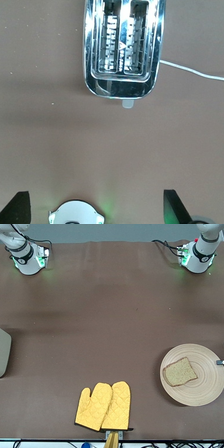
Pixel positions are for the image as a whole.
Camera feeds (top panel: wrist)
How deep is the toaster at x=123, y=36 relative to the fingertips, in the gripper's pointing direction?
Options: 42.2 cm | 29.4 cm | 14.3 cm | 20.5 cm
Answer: 29.4 cm
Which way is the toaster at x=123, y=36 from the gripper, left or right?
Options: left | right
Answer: right
